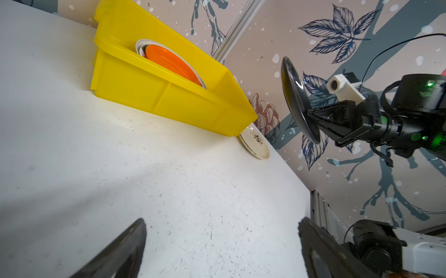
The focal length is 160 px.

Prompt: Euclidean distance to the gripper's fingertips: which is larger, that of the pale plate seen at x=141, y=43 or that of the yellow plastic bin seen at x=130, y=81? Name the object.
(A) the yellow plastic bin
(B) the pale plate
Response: B

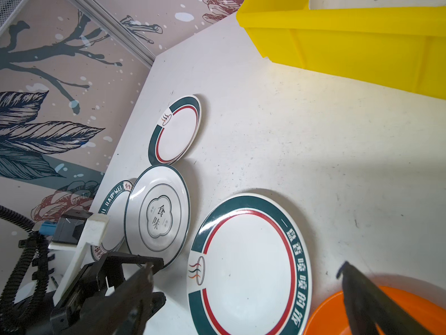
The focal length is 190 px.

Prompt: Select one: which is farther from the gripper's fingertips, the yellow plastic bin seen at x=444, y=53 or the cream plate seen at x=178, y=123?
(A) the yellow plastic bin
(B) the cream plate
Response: B

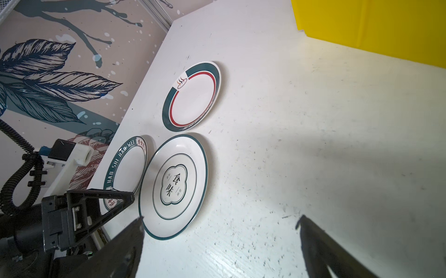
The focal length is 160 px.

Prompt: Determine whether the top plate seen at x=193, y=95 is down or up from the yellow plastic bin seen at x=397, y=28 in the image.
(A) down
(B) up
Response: A

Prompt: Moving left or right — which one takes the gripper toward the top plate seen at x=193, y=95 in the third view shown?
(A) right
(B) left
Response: B

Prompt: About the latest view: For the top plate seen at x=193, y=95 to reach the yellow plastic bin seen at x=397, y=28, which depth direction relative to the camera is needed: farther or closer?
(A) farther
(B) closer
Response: B

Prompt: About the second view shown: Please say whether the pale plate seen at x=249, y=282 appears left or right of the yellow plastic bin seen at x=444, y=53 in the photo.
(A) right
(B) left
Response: B

